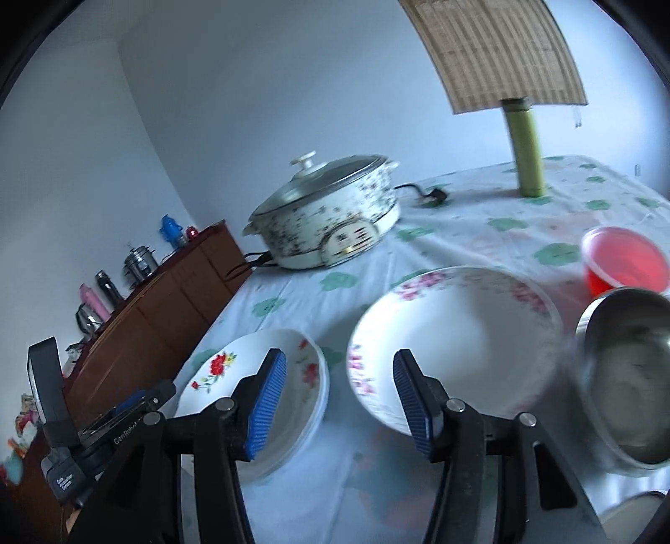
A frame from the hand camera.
Operator: The surface at (229,80) — depth? In m, please.
Robot: Its depth is about 1.382 m.
Operator: what is distance of the surface at (516,278) to the camera
In m, please.
Robot: I'd estimate 0.195 m.
Operator: What's the camera's distance to the surface at (155,196)? In m, please.
Robot: The camera is 1.932 m from the surface at (155,196).
Operator: What's the camera depth reading for the surface at (251,161)? In m, please.
Robot: The camera is 1.825 m from the surface at (251,161).
